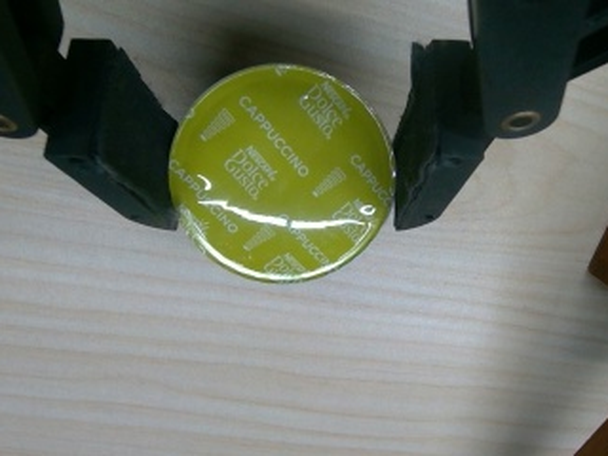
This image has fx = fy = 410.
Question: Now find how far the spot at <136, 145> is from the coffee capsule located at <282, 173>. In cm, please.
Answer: 2.8 cm

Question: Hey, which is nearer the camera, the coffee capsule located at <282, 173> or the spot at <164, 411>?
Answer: The coffee capsule located at <282, 173>

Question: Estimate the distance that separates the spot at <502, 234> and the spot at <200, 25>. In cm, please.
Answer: 11.9 cm

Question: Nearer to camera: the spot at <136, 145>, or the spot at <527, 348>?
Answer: The spot at <136, 145>

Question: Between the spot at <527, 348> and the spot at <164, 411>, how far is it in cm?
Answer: 14.7 cm

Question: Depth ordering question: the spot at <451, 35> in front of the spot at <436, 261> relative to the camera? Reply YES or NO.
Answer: YES

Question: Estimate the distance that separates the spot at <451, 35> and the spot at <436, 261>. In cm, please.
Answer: 7.4 cm

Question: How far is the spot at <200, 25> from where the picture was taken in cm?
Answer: 11.6 cm

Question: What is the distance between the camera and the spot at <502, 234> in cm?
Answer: 14.4 cm

